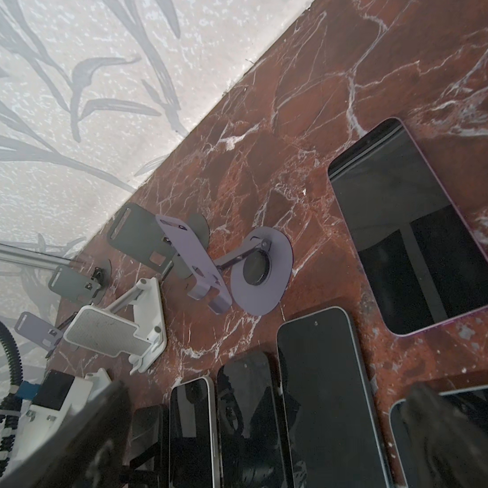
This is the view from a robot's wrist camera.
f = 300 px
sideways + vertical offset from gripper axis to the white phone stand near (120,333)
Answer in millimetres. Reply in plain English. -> It's 179 millimetres left and 187 millimetres down in the gripper's frame.
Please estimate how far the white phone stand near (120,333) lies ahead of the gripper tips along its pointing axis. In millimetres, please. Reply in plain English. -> Still 208 millimetres.
